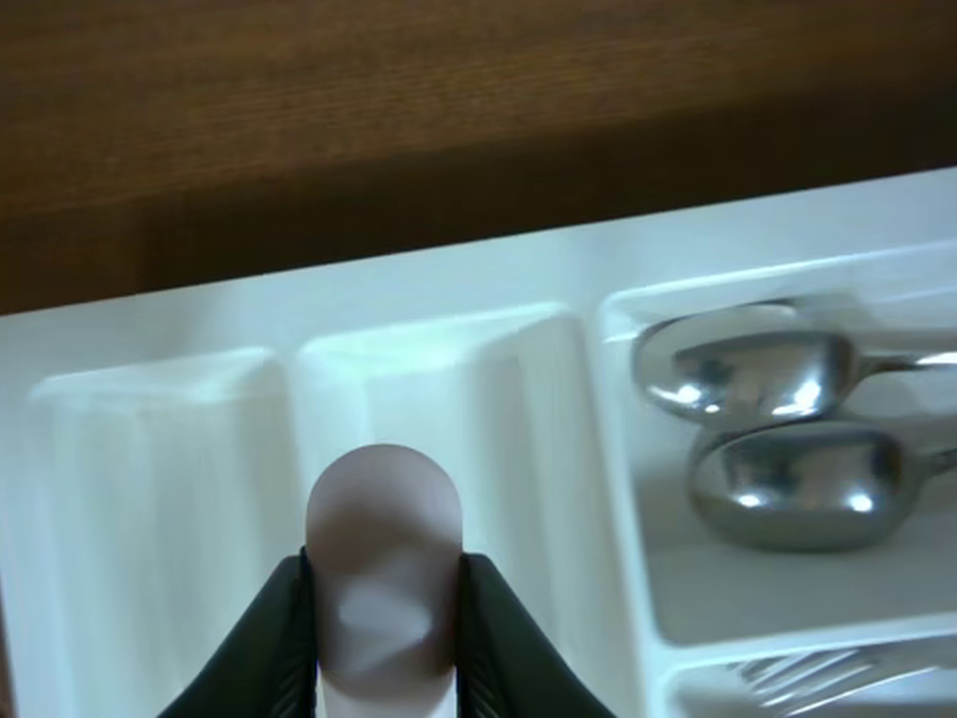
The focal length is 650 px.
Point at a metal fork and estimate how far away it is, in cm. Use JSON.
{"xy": [800, 681], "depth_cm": 21.2}
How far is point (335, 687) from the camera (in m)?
0.09
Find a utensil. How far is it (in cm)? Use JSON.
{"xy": [742, 367], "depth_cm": 21.4}
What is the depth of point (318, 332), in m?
0.18
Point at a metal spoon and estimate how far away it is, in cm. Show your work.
Location: (810, 487)
Edges: (859, 423), (859, 547)
Size in pixels = 547 - 423 = 124 px
Physical size ≈ 3.9 cm
Depth = focal length × physical size / size in pixels = 650 × 3.9 / 124 = 20.4 cm
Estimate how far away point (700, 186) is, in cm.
22.6
